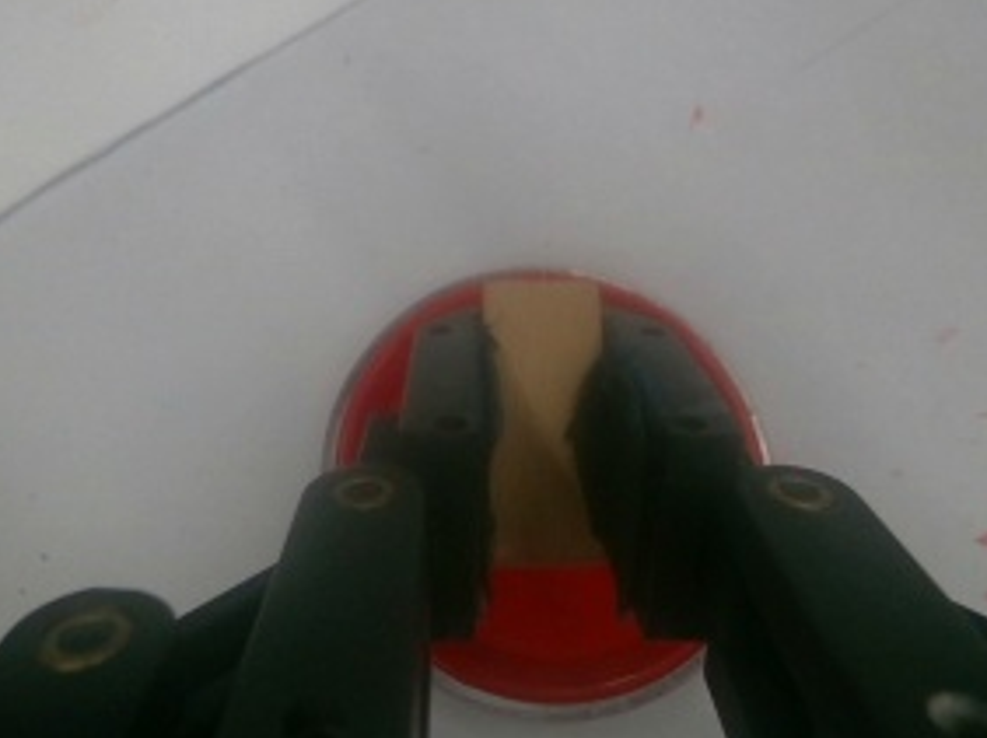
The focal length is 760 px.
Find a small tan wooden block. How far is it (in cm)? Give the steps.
Pixel: (544, 313)
Endpoints: (542, 281), (542, 561)
Apparent span = 561 − 281 = 280 px
Actual span ≈ 3.5 cm
Depth = focal length × actual span ÷ apparent span = 760 × 3.5 ÷ 280 = 9.5 cm
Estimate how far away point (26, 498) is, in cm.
13.9
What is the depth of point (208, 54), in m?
0.17
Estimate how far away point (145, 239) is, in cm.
15.8
